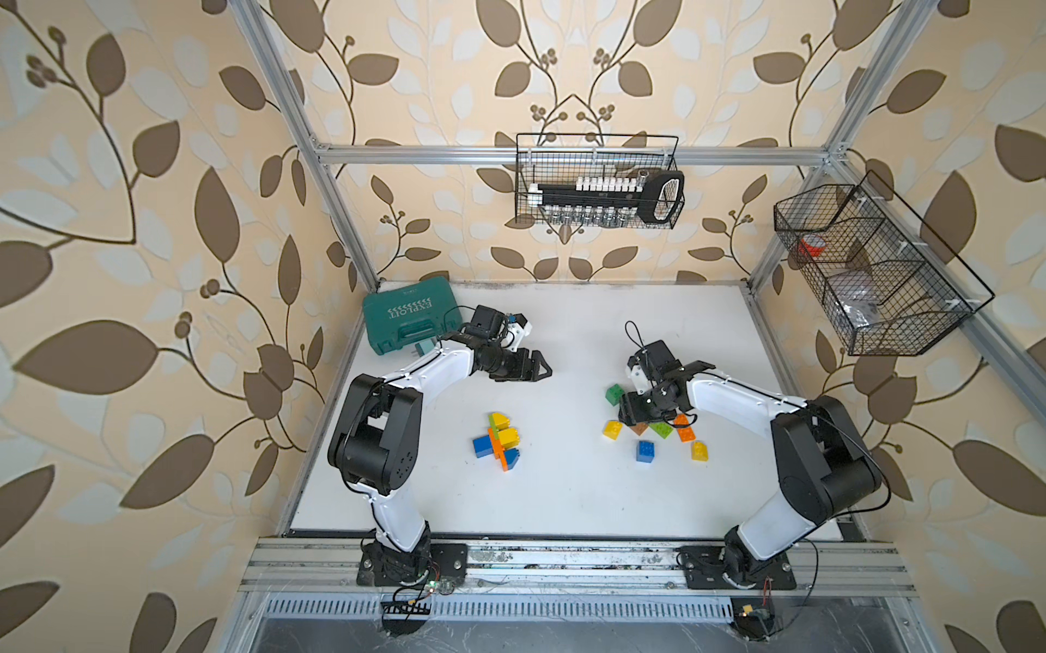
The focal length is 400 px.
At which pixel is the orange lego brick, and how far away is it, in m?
(499, 450), 0.872 m
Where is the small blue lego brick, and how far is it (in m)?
(483, 446), 0.884 m
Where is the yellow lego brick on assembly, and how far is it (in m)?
(509, 437), 0.896 m
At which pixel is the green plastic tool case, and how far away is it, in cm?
(397, 319), 108.9 cm
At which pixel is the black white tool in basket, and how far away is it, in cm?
(596, 199), 86.1 cm
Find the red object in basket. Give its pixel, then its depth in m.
(810, 245), 0.895 m
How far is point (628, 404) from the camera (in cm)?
83.3
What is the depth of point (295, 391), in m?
0.892
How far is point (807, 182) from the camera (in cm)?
98.8
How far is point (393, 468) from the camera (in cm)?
48.1
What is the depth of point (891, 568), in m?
0.766
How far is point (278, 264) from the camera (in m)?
0.837
